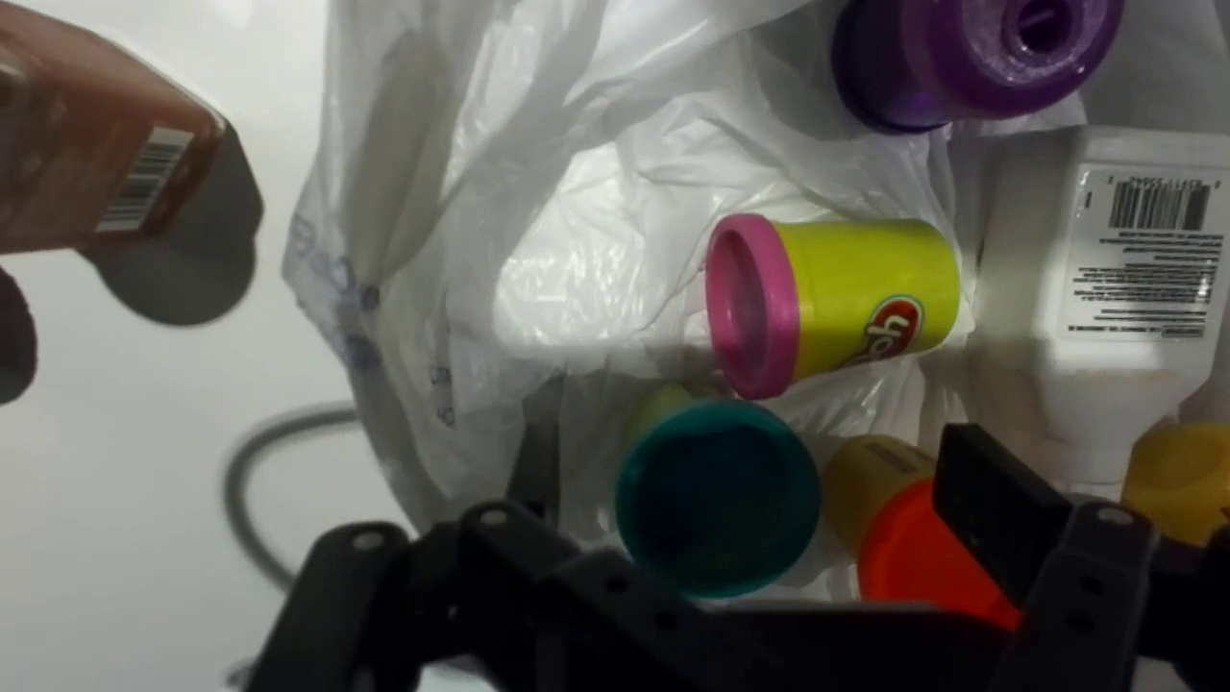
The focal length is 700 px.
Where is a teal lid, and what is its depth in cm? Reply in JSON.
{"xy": [719, 481], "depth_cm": 17.5}
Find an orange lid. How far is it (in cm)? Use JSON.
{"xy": [916, 563], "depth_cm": 18.0}
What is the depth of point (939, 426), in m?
0.226
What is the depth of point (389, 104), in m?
0.123
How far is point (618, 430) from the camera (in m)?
0.220
